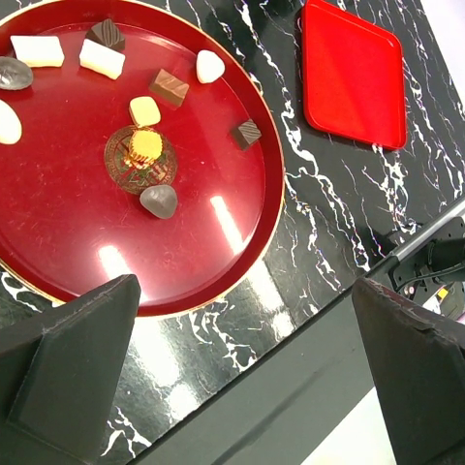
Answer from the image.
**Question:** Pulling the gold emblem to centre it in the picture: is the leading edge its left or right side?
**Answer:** Right

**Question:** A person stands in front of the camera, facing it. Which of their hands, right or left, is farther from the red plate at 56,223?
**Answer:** Left

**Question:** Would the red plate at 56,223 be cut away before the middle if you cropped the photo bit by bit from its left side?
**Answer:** Yes

